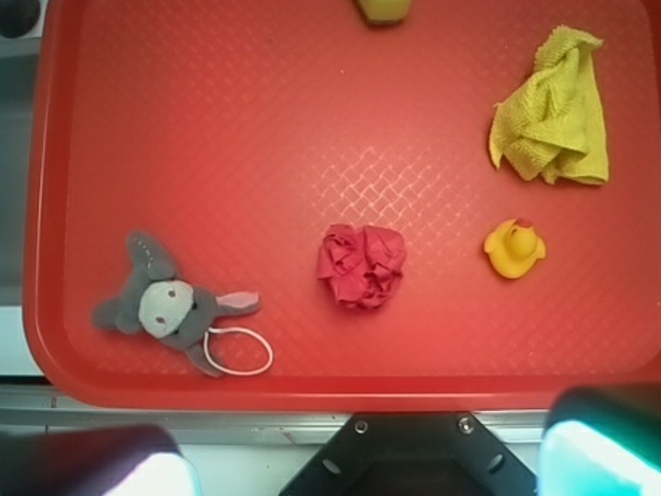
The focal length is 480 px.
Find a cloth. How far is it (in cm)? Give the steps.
Position in the image: (552, 113)
Edges: (548, 38), (548, 182)
Span in pixels = 182 − 38 = 144 px
Real span ≈ 8.4 cm
Depth = focal length × real span / span in pixels = 480 × 8.4 / 144 = 28.0 cm
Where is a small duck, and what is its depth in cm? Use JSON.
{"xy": [513, 248], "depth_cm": 27.2}
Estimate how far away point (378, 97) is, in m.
0.293
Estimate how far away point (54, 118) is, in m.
0.279
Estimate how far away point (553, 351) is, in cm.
28.5
